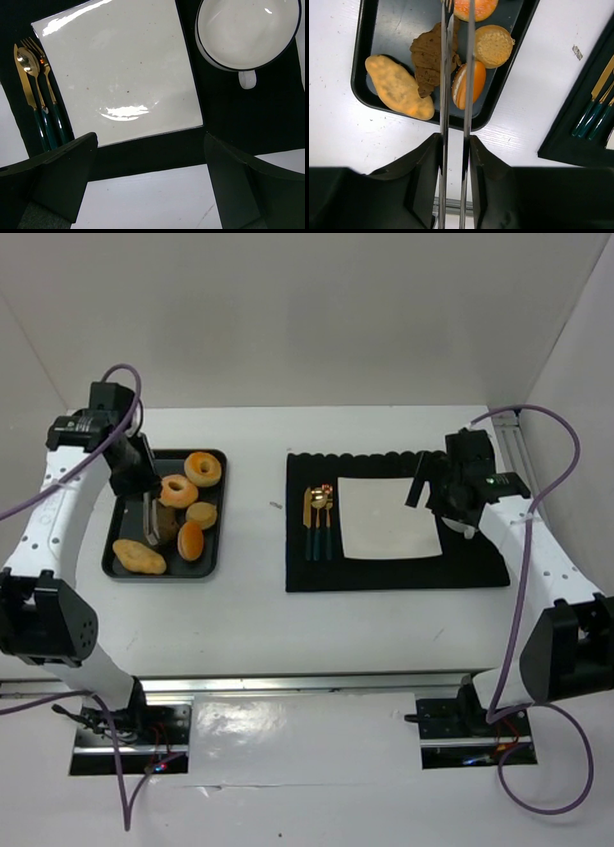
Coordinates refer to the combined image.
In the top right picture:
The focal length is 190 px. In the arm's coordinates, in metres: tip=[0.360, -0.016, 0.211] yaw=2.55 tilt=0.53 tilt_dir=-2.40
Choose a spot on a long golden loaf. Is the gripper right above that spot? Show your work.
Long golden loaf: at (399, 88)
Spot straight below the gripper: (443, 85)
Offset right in the image ≈ -0.069 m
Offset up in the image ≈ 0.004 m
Image right, in the arm's axes = (cos(yaw), sin(yaw)) = (cos(2.55), sin(2.55)) = (-0.830, 0.558)
Image up, in the arm's axes = (-sin(yaw), cos(yaw)) = (-0.558, -0.830)
Move = offset right × image right + offset up × image up = -0.069 × (-0.830, 0.558) + 0.004 × (-0.558, -0.830) = (0.055, -0.042) m
Goal = tip + move = (0.360, -0.016) + (0.055, -0.042) = (0.415, -0.058) m
Distance to move = √(0.055² + (-0.042)²) = 0.069 m
Lined up (within 0.02 m)? 0.069 ≥ 0.02, so no
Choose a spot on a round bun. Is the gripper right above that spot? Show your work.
Round bun: at (494, 45)
Spot straight below the gripper: (443, 85)
Offset right in the image ≈ 0.074 m
Offset up in the image ≈ 0.068 m
Image right, in the arm's axes = (cos(yaw), sin(yaw)) = (cos(2.55), sin(2.55)) = (-0.830, 0.558)
Image up, in the arm's axes = (-sin(yaw), cos(yaw)) = (-0.558, -0.830)
Move = offset right × image right + offset up × image up = 0.074 × (-0.830, 0.558) + 0.068 × (-0.558, -0.830) = (-0.099, -0.015) m
Goal = tip + move = (0.360, -0.016) + (-0.099, -0.015) = (0.261, -0.031) m
Distance to move = √((-0.099)² + (-0.015)²) = 0.100 m
Lined up (within 0.02 m)? 0.100 ≥ 0.02, so no
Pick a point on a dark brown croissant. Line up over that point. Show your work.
Dark brown croissant: at (428, 59)
Spot straight below the gripper: (443, 85)
Offset right in the image ≈ -0.023 m
Offset up in the image ≈ 0.048 m
Image right, in the arm's axes = (cos(yaw), sin(yaw)) = (cos(2.55), sin(2.55)) = (-0.830, 0.558)
Image up, in the arm's axes = (-sin(yaw), cos(yaw)) = (-0.558, -0.830)
Move = offset right × image right + offset up × image up = -0.023 × (-0.830, 0.558) + 0.048 × (-0.558, -0.830) = (-0.008, -0.053) m
Goal = tip + move = (0.360, -0.016) + (-0.008, -0.053) = (0.352, -0.069) m
Distance to move = √((-0.008)² + (-0.053)²) = 0.054 m
Lined up before moving (within 0.02 m)? 0.054 ≥ 0.02, so no
